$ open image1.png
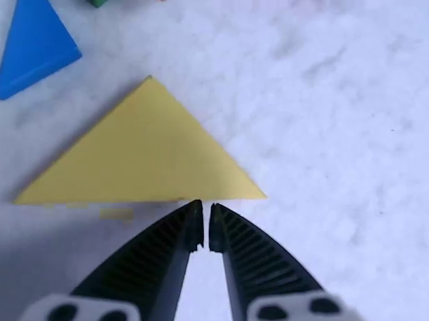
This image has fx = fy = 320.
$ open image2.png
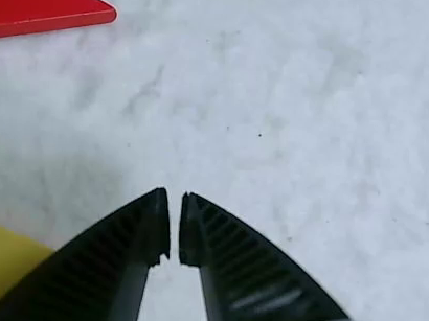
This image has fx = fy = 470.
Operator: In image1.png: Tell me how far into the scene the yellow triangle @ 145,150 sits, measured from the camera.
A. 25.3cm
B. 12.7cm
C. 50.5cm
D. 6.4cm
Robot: B.
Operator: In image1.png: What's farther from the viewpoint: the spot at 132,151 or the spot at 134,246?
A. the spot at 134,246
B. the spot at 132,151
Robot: B.
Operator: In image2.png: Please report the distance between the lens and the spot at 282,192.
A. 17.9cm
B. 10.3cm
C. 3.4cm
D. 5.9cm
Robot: A.
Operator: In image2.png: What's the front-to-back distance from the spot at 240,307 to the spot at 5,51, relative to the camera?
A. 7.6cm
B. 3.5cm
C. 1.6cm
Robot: A.
